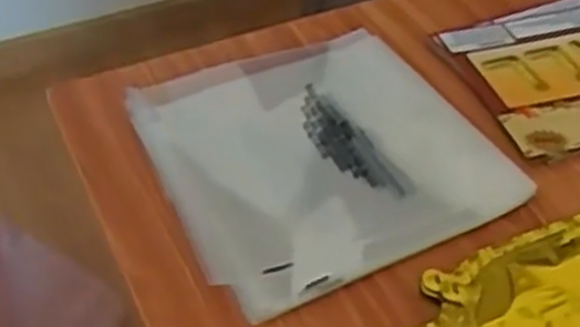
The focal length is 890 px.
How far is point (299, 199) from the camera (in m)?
0.61
